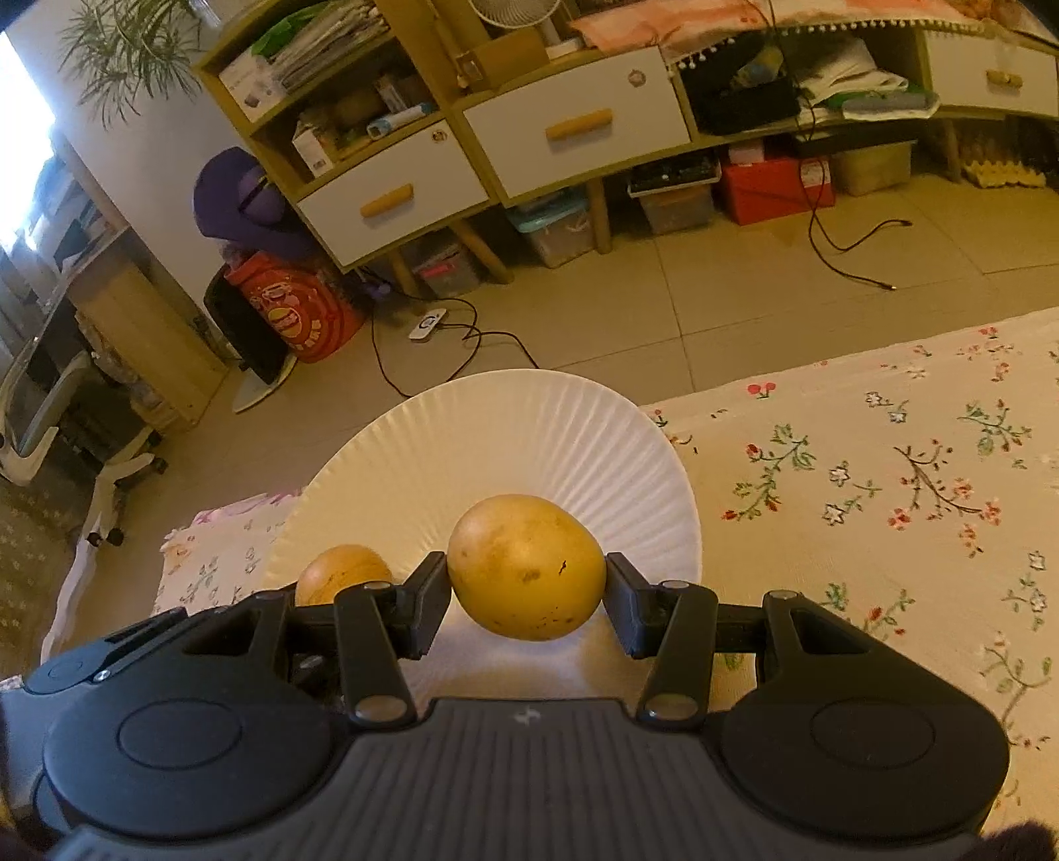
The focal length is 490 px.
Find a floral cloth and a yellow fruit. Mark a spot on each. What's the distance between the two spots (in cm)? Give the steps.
Floral cloth: at (891, 485), depth ≈ 16.0 cm
Yellow fruit: at (527, 572), depth ≈ 11.9 cm
Gap across the image ≈ 15.0 cm
Depth gap = 16.0 − 11.9 = 4.1 cm
Straight-line distance = √(gap across the image² + depth gap²) = √(15.0² + 4.1²) = 15.6 cm
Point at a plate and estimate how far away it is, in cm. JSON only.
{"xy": [560, 438], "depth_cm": 21.9}
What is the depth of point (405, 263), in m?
1.00
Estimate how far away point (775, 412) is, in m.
0.21
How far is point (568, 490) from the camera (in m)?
0.21
